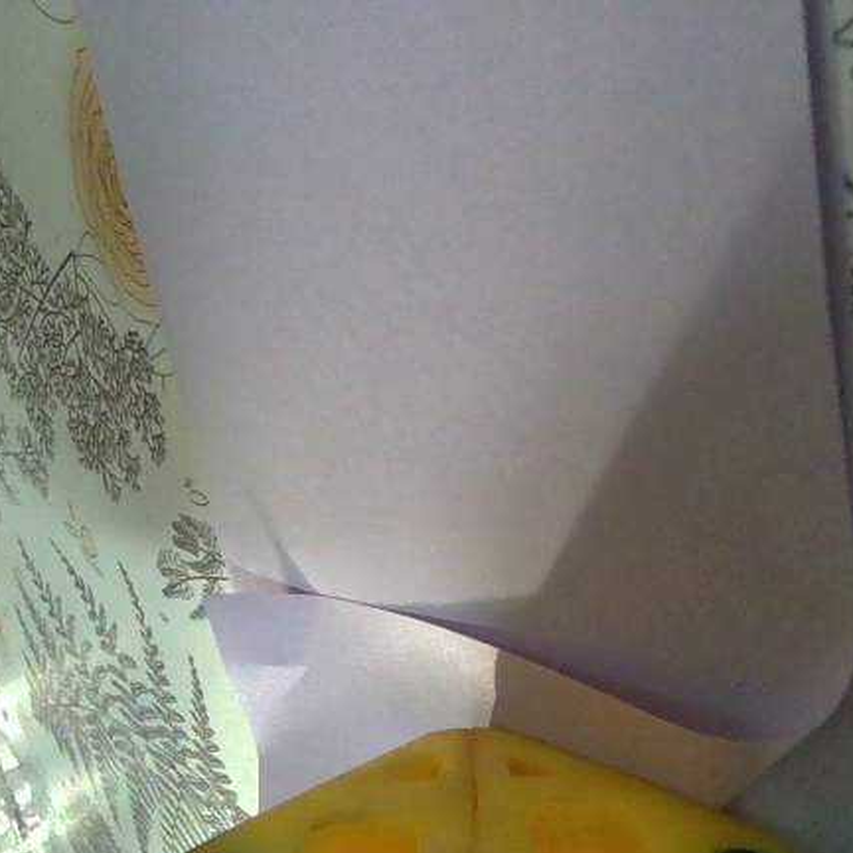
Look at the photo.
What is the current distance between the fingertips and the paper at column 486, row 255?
~0.060 meters
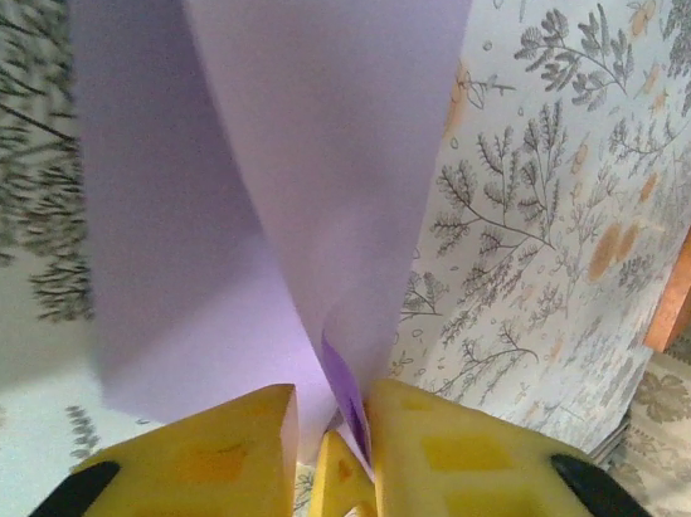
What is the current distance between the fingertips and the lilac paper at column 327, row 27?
~0.078 meters
